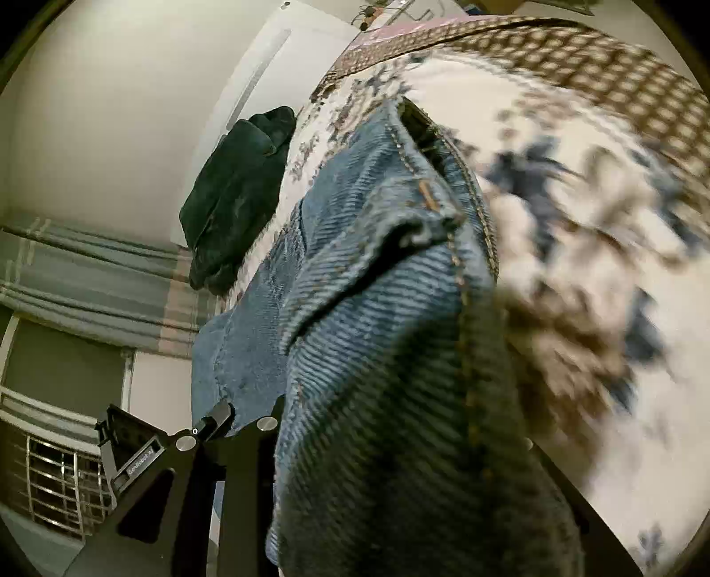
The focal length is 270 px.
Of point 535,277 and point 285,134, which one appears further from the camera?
point 285,134

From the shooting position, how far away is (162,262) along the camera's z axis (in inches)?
60.82

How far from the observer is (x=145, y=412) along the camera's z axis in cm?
108.9

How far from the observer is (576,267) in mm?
169

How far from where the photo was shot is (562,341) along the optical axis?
0.563ft

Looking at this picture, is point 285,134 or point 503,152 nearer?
point 503,152

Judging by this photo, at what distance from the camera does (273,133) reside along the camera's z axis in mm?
1029

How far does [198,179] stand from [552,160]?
1404 millimetres

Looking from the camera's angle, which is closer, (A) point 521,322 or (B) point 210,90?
(A) point 521,322

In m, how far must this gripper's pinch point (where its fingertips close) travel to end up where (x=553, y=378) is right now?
0.169

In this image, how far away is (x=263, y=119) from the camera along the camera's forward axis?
1.071 metres

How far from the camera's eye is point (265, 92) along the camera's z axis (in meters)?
1.066

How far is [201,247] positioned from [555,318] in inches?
49.04

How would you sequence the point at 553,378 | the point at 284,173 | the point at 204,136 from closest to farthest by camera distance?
the point at 553,378
the point at 284,173
the point at 204,136

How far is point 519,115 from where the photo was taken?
0.214 metres

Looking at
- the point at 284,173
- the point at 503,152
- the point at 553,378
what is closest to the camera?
the point at 553,378

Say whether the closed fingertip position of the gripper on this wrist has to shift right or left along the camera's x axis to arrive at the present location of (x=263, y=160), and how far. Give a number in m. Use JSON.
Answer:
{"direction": "left", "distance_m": 0.367}

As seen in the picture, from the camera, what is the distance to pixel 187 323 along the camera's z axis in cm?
143.4

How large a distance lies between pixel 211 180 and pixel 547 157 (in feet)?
4.162

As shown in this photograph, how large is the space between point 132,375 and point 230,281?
910mm

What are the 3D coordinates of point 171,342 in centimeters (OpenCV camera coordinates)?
(-103.2, 23.6, 129.3)

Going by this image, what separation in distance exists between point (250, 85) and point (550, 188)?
1496 millimetres

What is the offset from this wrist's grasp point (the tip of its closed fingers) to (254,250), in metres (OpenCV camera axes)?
(-0.371, -0.227, 0.833)

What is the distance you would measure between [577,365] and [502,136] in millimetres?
250

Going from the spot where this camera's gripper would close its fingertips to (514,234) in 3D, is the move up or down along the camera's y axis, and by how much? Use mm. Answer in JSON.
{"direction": "up", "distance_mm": 100}

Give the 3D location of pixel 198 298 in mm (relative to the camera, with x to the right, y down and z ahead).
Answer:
(-1034, -22, 1616)

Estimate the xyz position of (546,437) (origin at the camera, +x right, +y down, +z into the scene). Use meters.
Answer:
(0.159, 0.113, 0.163)
